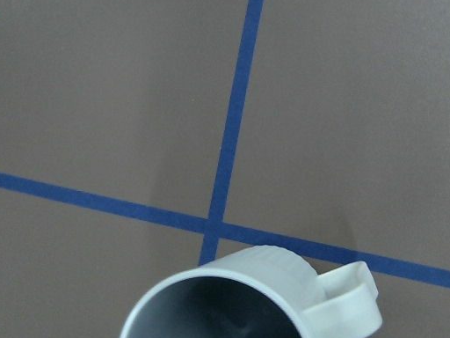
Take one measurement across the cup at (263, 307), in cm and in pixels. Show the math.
Actual size ≈ 10.7 cm
Edge pixels: (134, 307), (377, 307)
Apparent size = 377 - 134 = 243 px
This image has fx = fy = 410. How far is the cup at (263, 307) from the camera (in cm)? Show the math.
Distance from the camera = focal length · actual size / apparent size = 410 · 10.7 / 243 = 18.1 cm
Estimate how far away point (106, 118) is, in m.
0.269
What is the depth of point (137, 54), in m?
0.271
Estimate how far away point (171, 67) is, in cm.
26.8
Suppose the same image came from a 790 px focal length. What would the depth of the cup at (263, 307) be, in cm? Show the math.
Distance from the camera = focal length · actual size / apparent size = 790 · 10.7 / 243 = 34.8 cm
